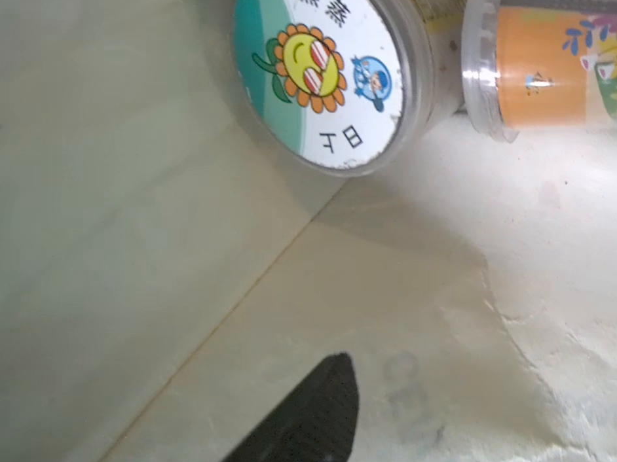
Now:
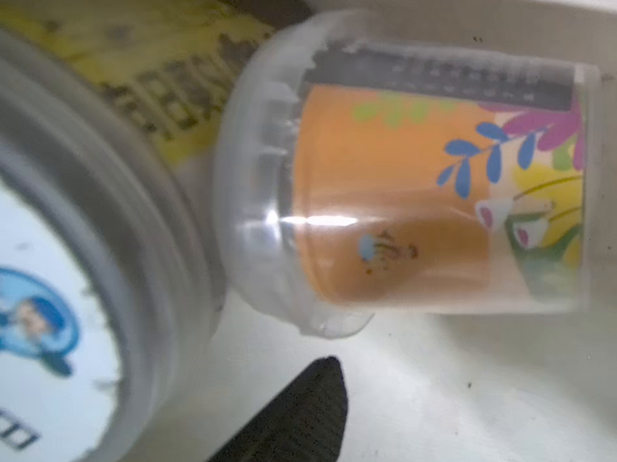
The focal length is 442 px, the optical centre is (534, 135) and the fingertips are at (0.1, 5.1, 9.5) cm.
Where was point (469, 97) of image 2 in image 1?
[575, 9]
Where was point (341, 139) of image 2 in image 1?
[517, 29]
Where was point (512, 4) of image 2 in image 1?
out of view
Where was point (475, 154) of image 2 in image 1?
[579, 35]
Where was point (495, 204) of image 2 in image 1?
[589, 57]
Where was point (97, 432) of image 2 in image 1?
[384, 142]
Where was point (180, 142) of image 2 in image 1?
[429, 25]
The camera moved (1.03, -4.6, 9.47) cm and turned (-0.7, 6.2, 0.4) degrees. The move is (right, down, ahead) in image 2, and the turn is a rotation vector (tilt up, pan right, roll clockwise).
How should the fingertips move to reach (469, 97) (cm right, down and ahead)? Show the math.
Same point in image 1: (575, 9)
Lens distortion: small, but non-square pixels can throw off triangulation
Depth ≈ 8.2 cm
Right of the camera = (x − centre x) × depth ÷ focal length = (469 − 534) × 8.2 ÷ 442 = -1.2 cm
Down from the camera = (y − centre y) × depth ÷ focal length = (97 − 135) × 8.2 ÷ 442 = -0.7 cm
Offset = (right, down, depth) − fingertips = (-1.2, -0.7, 8.2) − (0.1, 5.1, 9.5) = (-1.3, -5.8, -1.3) cm
Is that point where the fingertips would close? no
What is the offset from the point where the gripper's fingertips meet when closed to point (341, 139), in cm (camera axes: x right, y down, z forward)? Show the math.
Same point in image 1: (517, 29)
Lens distortion: small
With the camera's turn undone = (517, 29) rotated by (0.7, -6.2, -0.4) degrees = (468, 22)
Disparity in x = 468 − 341 = 127 px
Pixels from centre = 468 − 534 = -66 px
Depth = (focal length × move right − pixels from centre × move ahead) ÷ disparity = (442 × 1.03 − (-66) × 9.47) ÷ 127 = (455.26 − (-625.02)) ÷ 127 = 1080.28 ÷ 127 = 8.5 cm
Right of the camera = (x − centre x) × depth ÷ focal length = (341 − 534) × 8.5 ÷ 442 = -3.7 cm
Down from the camera = (y − centre y) × depth ÷ focal length = (139 − 135) × 8.5 ÷ 442 = 0.1 cm
Offset = (right, down, depth) − fingertips = (-3.7, 0.1, 8.5) − (0.1, 5.1, 9.5) = (-3.8, -5.0, -1.0) cm
Is that point where the fingertips would close? no
